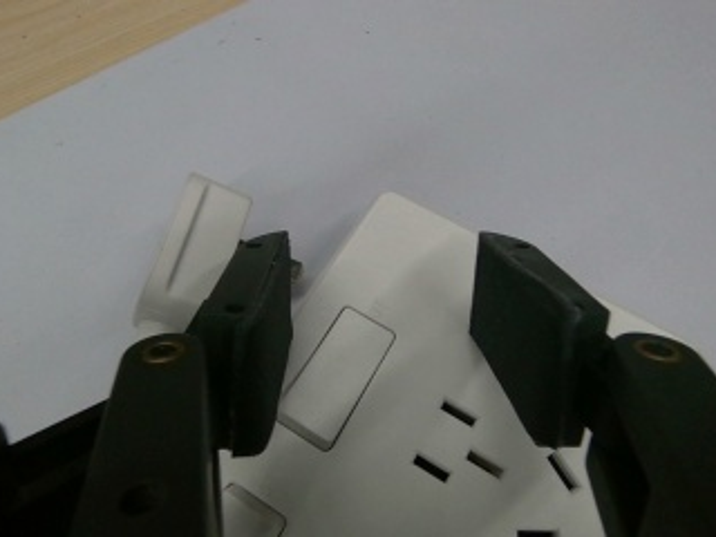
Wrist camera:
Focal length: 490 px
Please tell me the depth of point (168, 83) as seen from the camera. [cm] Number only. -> 17.1
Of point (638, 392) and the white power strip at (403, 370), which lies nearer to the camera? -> point (638, 392)
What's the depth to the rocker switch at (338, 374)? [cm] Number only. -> 10.5
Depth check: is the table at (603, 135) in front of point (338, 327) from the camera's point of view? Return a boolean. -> False
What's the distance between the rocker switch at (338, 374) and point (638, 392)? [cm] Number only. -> 5.9
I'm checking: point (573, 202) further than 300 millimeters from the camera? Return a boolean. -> False
